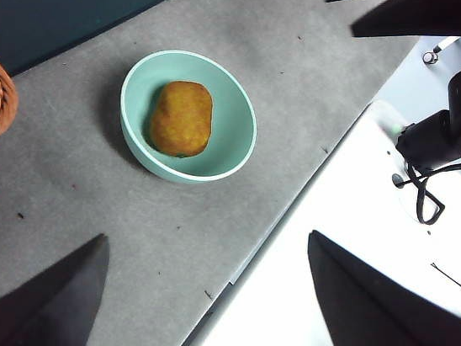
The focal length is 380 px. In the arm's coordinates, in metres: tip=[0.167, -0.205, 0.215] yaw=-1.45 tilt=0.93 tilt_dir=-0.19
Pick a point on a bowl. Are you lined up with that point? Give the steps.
Bowl: at (137, 87)
Spot straight below the gripper: (111, 313)
Offset right in the picture ≈ -0.006 m (measured parallel to the ground, though from here the point appears right of the landing spot)
Offset up in the picture ≈ 0.176 m
Picture right, in the arm's axes = (cos(yaw), sin(yaw)) = (cos(-1.45), sin(-1.45)) = (0.121, -0.993)
Picture up, in the arm's axes = (-sin(yaw), cos(yaw)) = (0.993, 0.121)
Move = offset right × picture right + offset up × picture up = -0.006 × (0.121, -0.993) + 0.176 × (0.993, 0.121) = (0.174, 0.027) m
Goal = tip + move = (0.167, -0.205) + (0.174, 0.027) = (0.341, -0.178) m
Length of the move = √(0.174² + 0.027²) = 0.176 m
Lined up (within 0.02 m)? 0.176 ≥ 0.02, so no
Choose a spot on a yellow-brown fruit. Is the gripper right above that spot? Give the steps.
Yellow-brown fruit: at (180, 117)
Spot straight below the gripper: (111, 313)
Offset right in the picture ≈ 0.031 m
Offset up in the picture ≈ 0.147 m
Picture right, in the arm's axes = (cos(yaw), sin(yaw)) = (cos(-1.45), sin(-1.45)) = (0.121, -0.993)
Picture up, in the arm's axes = (-sin(yaw), cos(yaw)) = (0.993, 0.121)
Move = offset right × picture right + offset up × picture up = 0.031 × (0.121, -0.993) + 0.147 × (0.993, 0.121) = (0.150, -0.013) m
Goal = tip + move = (0.167, -0.205) + (0.150, -0.013) = (0.317, -0.218) m
Length of the move = √(0.150² + (-0.013)²) = 0.151 m
Lined up (within 0.02 m)? 0.151 ≥ 0.02, so no
